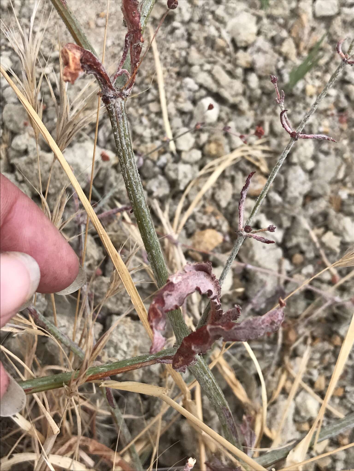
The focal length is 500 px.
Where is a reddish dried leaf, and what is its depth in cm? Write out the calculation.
Position in the image: (227, 335)
Endpoints: (173, 358), (283, 313)
Apparent span = sqrt((283 - 173)**2 + (358 - 313)**2) = 119 px
True span ~ 2.7 cm
Distance = focal length * true span / apparent span = 500 * 2.7 / 119 = 11.3 cm
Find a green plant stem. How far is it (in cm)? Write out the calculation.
Position in the image: (135, 188)
Endpoints: (111, 99), (161, 286)
Apparent span = sqrt((161 - 111)**2 + (286 - 99)**2) = 194 px
True span ~ 4.9 cm
Distance = focal length * true span / apparent span = 500 * 4.9 / 194 = 12.6 cm
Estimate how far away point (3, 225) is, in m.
0.147
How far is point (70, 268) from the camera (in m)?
0.154
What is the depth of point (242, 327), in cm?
10.9
